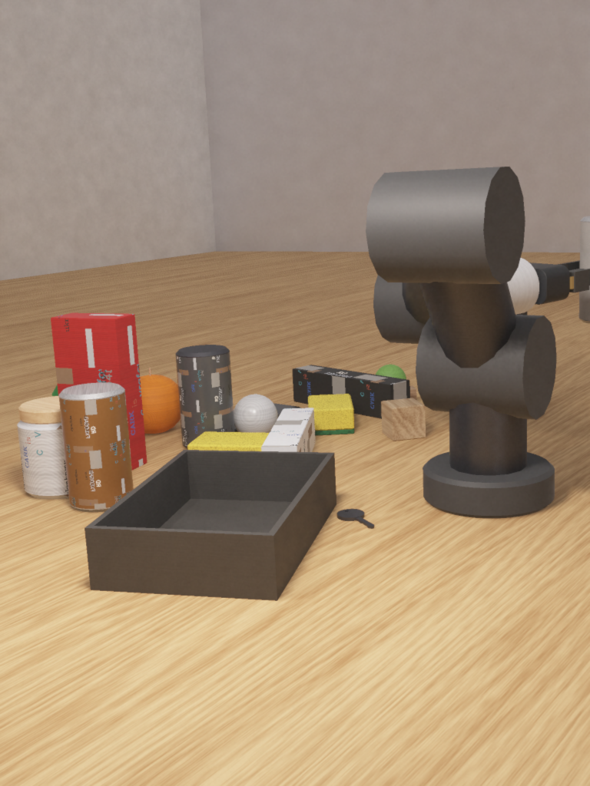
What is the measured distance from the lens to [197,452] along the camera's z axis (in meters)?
1.01

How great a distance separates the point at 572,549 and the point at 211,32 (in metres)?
4.03

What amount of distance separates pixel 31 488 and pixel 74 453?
95 millimetres

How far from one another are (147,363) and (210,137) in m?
2.95

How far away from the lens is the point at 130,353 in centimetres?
113.3

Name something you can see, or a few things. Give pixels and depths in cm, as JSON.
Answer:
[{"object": "box", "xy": [350, 384], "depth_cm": 136.2}, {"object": "sponge", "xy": [333, 414], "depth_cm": 125.4}]

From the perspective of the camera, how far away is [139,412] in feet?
3.79

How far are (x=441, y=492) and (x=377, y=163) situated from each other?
3.31 m

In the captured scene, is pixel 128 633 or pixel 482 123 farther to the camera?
pixel 482 123

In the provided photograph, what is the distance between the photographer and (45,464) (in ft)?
3.42

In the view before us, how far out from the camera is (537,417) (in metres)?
0.94

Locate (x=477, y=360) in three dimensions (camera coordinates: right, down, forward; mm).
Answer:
(167, -30, 910)

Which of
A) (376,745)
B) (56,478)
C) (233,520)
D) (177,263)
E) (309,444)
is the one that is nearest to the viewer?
(376,745)

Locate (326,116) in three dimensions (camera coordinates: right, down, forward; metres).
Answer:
(0.131, -1.163, 4.179)

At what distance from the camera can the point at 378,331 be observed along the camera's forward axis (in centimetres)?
206.1

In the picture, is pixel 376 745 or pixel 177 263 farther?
pixel 177 263

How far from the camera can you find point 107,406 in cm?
98.6

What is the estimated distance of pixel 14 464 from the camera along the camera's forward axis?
3.937 ft
